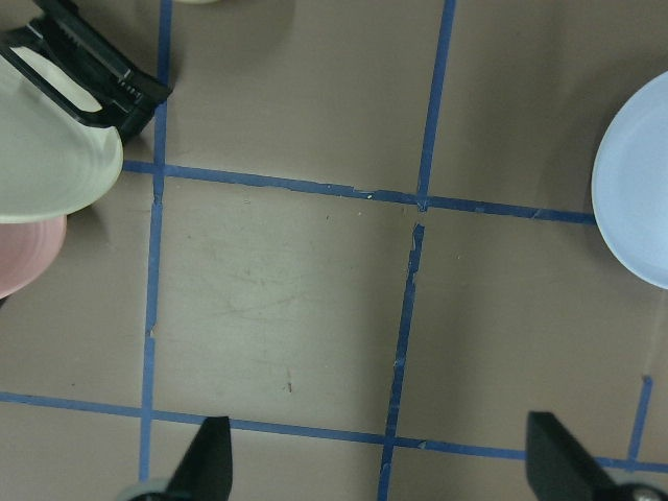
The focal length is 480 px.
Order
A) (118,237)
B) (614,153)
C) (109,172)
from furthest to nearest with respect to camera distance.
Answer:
1. (118,237)
2. (614,153)
3. (109,172)

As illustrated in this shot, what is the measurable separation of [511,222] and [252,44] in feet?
0.92

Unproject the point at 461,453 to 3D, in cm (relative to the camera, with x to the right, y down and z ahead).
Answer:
(12.3, 19.7, 47.4)

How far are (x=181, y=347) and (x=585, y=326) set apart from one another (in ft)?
1.26

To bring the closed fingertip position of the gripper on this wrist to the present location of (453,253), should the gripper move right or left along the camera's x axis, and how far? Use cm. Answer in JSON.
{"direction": "right", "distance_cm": 9.5}

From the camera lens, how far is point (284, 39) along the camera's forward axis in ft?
1.38

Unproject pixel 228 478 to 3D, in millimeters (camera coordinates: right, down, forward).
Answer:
(-32, 67, 143)

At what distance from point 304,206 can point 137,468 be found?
0.32 meters

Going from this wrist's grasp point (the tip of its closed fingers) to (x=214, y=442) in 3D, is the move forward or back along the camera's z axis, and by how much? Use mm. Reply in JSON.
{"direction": "back", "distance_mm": 30}

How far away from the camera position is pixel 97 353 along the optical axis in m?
0.47

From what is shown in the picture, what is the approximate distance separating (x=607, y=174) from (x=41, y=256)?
1.572ft

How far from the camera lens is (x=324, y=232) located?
1.464ft

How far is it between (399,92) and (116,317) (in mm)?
338

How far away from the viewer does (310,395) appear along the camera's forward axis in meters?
0.47

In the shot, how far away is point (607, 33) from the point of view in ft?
1.34

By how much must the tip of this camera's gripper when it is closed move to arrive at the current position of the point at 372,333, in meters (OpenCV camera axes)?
(0.021, 0.020, 0.299)

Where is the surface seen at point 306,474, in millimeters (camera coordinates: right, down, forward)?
(-30, 222, 485)

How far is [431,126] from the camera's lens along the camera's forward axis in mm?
428

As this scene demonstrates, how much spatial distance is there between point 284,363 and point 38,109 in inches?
12.15

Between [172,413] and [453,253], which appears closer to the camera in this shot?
[453,253]

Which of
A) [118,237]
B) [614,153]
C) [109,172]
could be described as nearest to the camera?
[109,172]

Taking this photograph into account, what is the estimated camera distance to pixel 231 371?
0.47 m

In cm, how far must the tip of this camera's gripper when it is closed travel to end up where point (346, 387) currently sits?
31.7

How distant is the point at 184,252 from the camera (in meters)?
0.45

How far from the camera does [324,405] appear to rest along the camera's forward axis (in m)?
0.47

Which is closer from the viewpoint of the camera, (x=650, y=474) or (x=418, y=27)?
(x=418, y=27)
